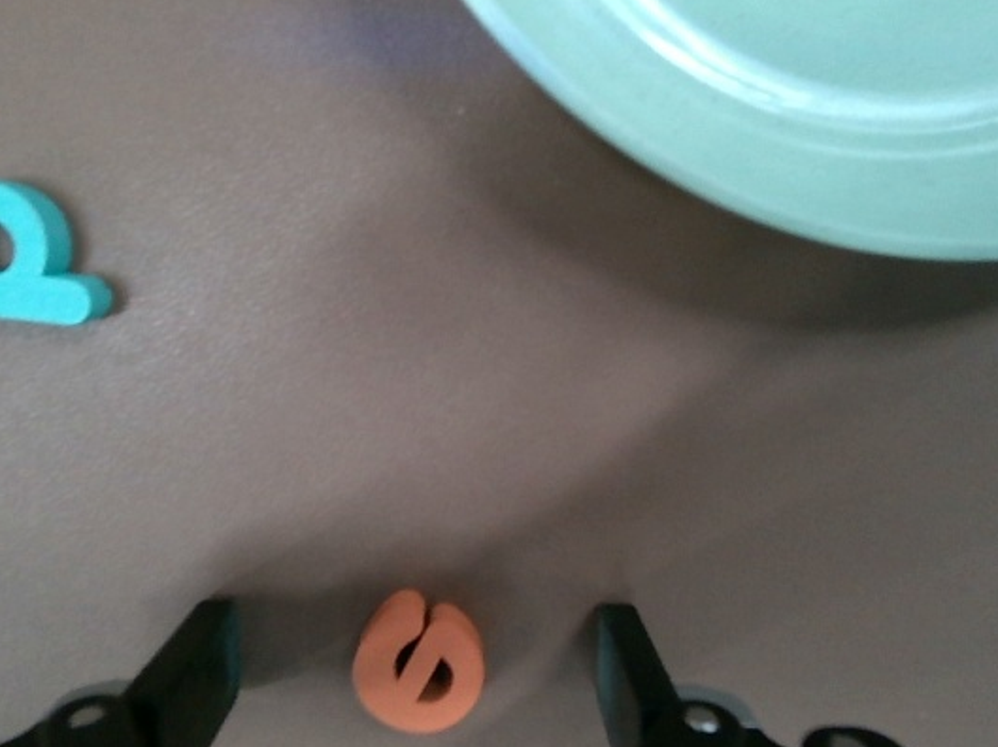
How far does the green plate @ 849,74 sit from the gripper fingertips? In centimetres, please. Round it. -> 14 cm
